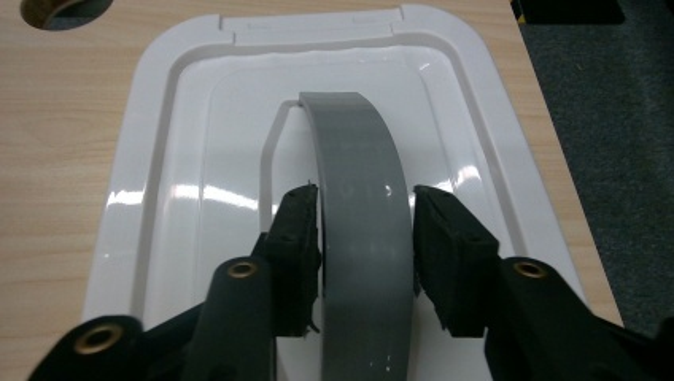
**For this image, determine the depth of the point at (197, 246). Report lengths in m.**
About 0.130 m.

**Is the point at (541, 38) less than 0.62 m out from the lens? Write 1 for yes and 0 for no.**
0

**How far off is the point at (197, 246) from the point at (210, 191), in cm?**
I'd say 2.3 cm.

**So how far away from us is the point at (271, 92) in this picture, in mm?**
Its depth is about 160 mm.

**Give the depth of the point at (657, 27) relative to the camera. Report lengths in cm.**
Roughly 103.1 cm from the viewpoint.

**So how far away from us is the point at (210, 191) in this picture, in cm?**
About 13.9 cm.

